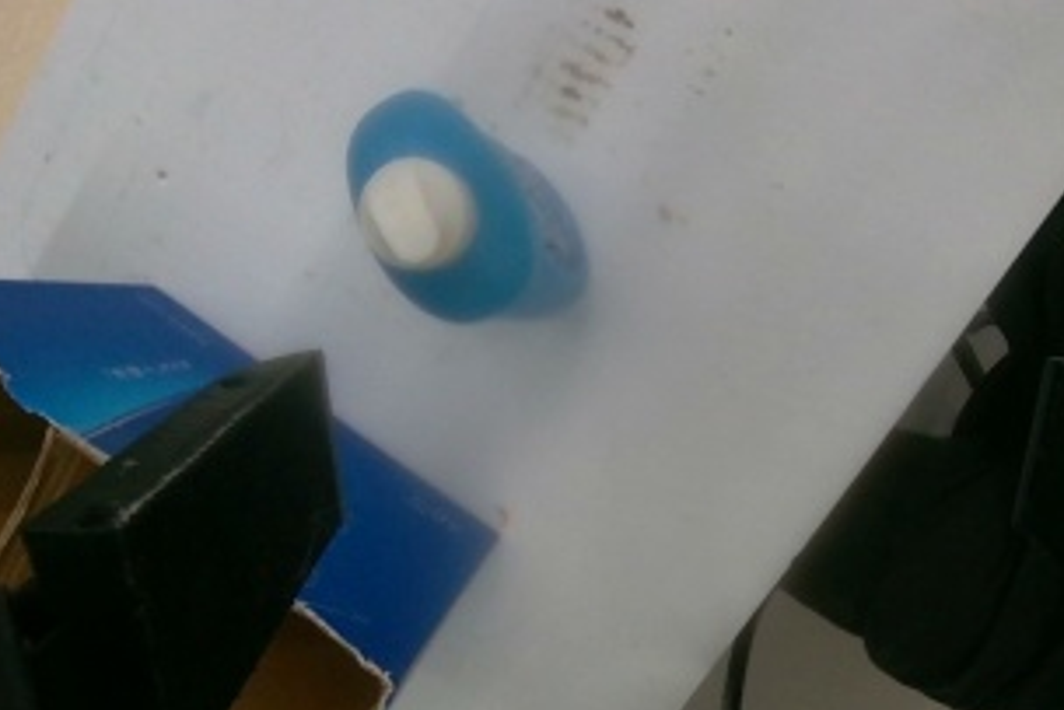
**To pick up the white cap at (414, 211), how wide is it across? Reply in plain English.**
My estimate is 3.3 centimeters.

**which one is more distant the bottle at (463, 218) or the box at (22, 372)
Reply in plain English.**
The box is further.

